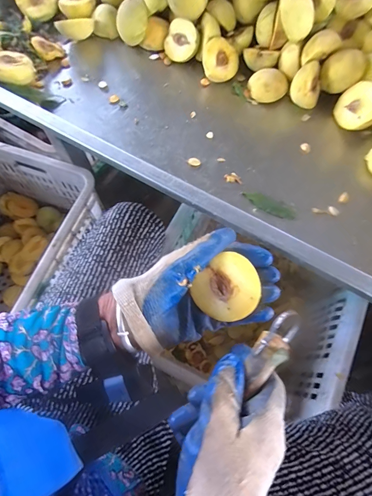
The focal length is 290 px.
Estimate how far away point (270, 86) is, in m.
0.478
